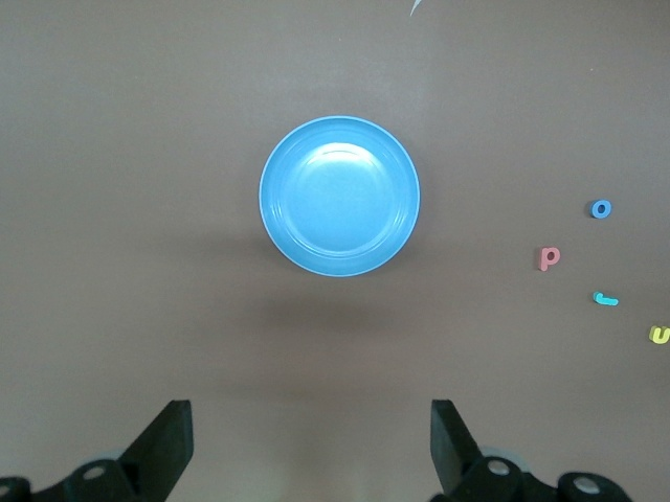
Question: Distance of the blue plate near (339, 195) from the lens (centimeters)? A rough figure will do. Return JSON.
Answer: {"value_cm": 52}

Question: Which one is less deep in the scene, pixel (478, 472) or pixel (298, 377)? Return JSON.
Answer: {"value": "pixel (478, 472)"}

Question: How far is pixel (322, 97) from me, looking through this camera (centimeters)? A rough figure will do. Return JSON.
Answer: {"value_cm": 49}

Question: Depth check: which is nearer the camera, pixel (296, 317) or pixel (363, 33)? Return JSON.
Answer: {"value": "pixel (363, 33)"}

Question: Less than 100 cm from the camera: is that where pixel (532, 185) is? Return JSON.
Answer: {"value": true}

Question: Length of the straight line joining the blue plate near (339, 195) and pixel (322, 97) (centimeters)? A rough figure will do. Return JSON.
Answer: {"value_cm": 12}

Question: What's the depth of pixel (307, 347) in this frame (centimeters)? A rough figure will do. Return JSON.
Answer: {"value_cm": 57}

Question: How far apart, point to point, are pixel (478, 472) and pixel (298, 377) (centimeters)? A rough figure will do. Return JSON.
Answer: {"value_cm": 50}

